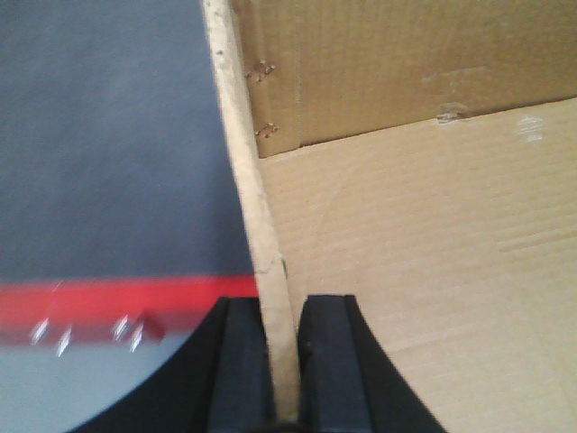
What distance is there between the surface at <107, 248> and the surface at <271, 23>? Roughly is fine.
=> The distance is about 32 cm.
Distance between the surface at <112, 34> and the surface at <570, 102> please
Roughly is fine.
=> Just about 53 cm.
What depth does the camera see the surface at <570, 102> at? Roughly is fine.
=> It's about 34 cm away.
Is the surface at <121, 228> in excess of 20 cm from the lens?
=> Yep
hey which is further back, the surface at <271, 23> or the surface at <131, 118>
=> The more distant is the surface at <131, 118>.
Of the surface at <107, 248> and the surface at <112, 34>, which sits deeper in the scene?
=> The surface at <112, 34>, by depth.
